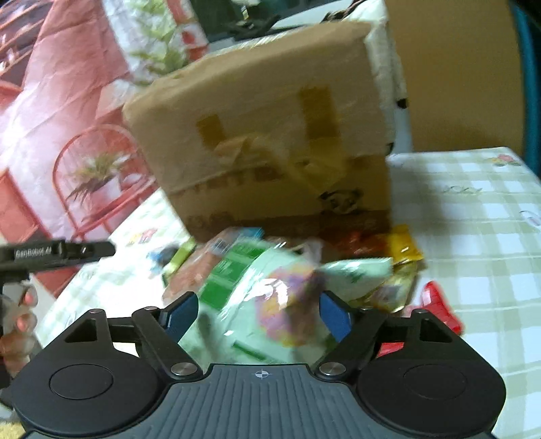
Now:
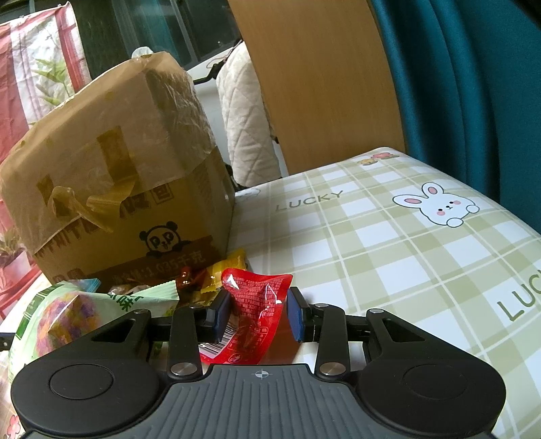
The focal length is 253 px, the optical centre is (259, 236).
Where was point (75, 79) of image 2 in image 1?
[176, 12]
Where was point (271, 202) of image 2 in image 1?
[418, 178]
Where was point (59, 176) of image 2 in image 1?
[232, 119]
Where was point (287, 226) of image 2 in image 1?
[440, 211]
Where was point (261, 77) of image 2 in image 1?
[400, 44]
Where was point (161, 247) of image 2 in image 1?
[338, 209]
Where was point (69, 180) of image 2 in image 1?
[246, 125]
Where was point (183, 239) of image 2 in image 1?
[363, 207]
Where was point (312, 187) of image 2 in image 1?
[453, 174]
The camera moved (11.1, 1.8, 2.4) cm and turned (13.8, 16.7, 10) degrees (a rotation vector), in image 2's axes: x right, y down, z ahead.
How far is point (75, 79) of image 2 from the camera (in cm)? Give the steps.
In image 1: (176, 12)
Lens distortion: too large to triangulate
Depth by eye ≈ 78.7 cm
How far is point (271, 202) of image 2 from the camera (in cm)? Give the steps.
In image 1: (418, 178)
Lens distortion: too large to triangulate
Depth by eye ≈ 37.7 cm
